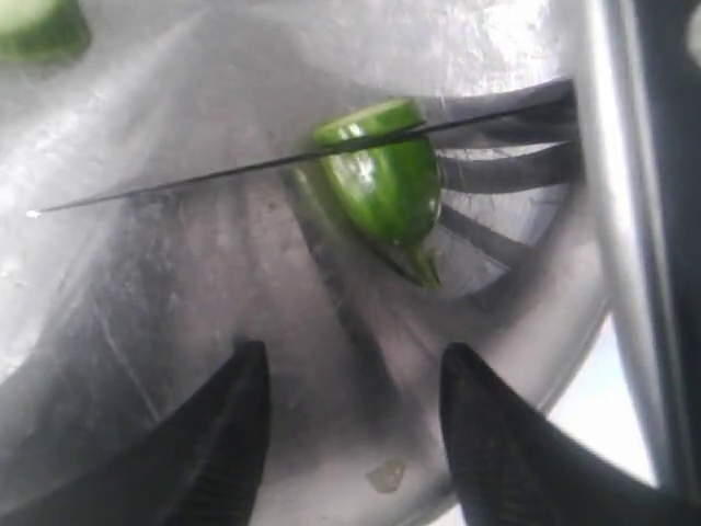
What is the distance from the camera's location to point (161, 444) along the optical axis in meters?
0.08

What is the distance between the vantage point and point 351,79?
0.460ft

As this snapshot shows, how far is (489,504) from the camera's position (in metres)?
0.10

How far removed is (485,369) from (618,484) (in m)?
0.04

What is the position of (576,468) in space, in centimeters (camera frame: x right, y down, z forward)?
(3.1, 3.1, 7.4)

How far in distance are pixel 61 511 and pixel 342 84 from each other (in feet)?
0.36

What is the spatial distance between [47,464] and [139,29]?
0.09 m

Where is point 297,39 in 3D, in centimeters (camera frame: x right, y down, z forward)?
(-1.3, -5.0, 13.6)

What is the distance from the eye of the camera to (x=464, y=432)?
4.54 inches

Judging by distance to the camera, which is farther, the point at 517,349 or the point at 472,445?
the point at 517,349

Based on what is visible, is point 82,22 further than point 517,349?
No

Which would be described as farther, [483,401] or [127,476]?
[483,401]

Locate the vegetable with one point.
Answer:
(383, 181)

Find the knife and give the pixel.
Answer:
[220, 174]

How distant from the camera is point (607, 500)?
0.211 feet

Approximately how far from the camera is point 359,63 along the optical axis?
0.14 m

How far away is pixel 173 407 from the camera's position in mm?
88

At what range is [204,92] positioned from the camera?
12.6 centimetres

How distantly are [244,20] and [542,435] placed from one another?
0.11 m
